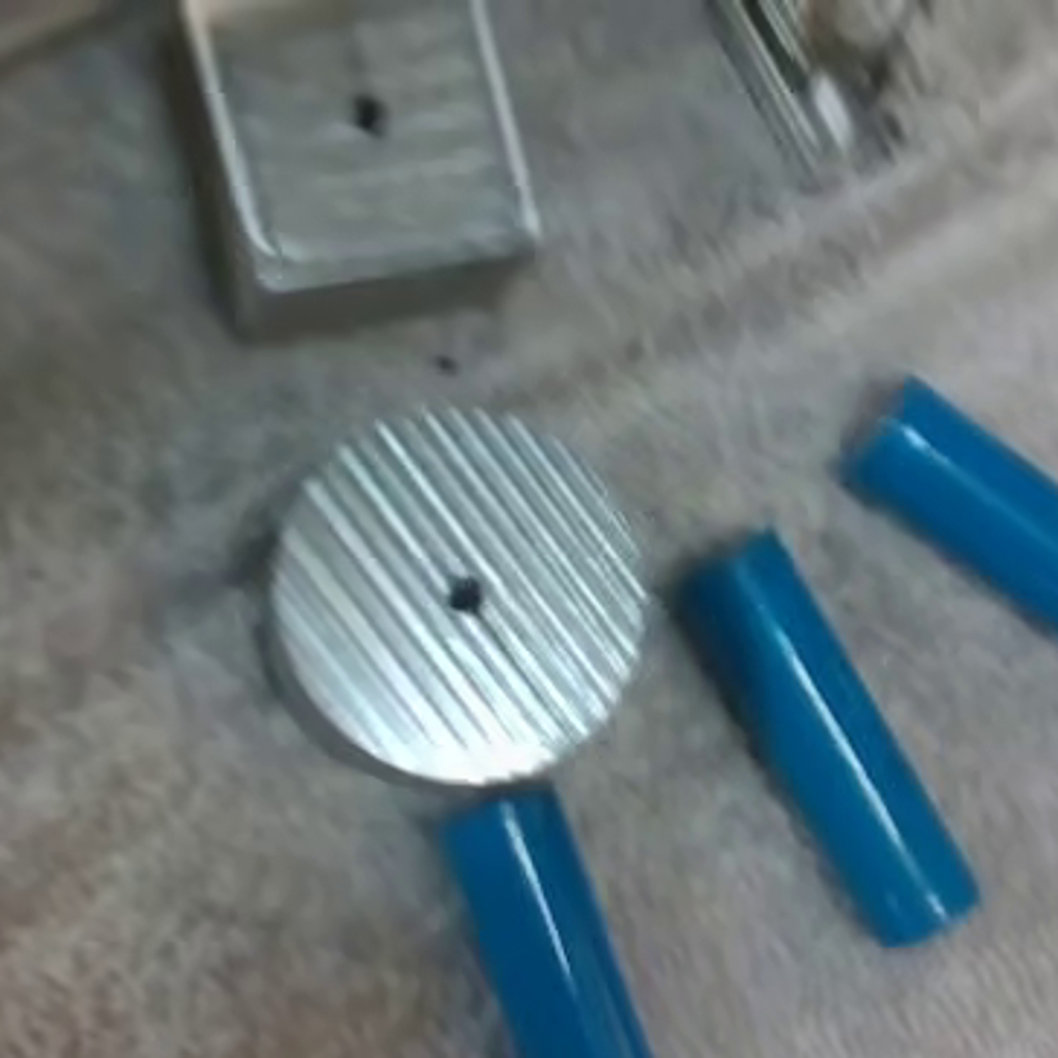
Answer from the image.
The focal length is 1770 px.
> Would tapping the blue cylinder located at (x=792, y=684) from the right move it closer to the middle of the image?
yes
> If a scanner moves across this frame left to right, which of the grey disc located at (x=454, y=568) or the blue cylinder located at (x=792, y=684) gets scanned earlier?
the grey disc
